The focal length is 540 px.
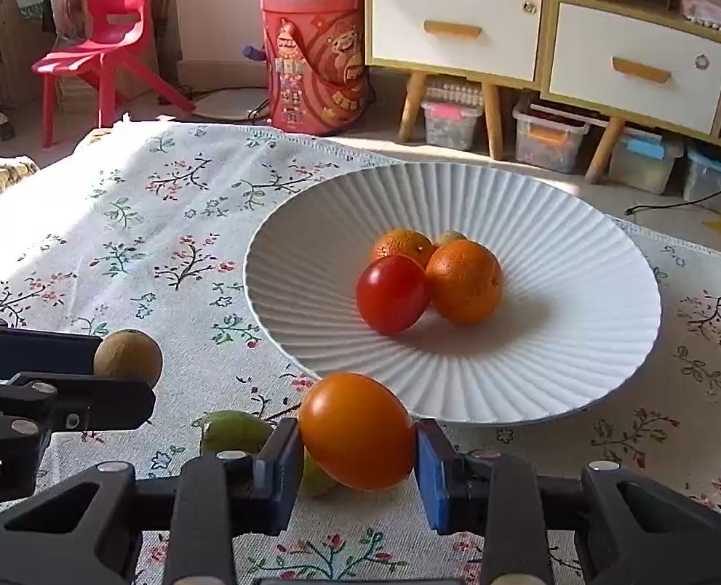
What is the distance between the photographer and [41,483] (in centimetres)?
19.9

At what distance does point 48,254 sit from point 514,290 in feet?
1.001

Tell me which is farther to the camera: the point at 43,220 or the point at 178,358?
the point at 43,220

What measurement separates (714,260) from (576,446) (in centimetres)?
22.5

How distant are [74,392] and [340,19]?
117.6cm

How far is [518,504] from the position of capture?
7.6 cm

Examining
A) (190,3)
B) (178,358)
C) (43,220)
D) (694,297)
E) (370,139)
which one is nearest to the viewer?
(178,358)

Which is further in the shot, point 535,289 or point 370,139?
point 370,139

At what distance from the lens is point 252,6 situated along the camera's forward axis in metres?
1.418

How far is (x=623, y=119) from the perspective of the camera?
100.0 cm

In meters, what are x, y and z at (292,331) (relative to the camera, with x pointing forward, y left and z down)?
(0.230, 0.029, 0.017)

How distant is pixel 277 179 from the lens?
0.402 metres

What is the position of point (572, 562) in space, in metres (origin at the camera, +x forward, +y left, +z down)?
(0.177, -0.081, 0.103)

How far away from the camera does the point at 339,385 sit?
0.448 ft

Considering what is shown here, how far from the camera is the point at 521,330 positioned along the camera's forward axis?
26.6cm

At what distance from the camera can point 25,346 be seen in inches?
6.25

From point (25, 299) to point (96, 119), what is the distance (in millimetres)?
1379

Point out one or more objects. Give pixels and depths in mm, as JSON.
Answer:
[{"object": "orange tomato", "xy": [356, 429], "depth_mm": 129}, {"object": "red tomato", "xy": [392, 294], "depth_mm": 248}, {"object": "red chair", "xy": [108, 30], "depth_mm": 1297}, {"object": "white ribbed plate", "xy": [579, 248], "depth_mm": 290}, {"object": "brown round fruit", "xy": [129, 355], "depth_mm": 171}]
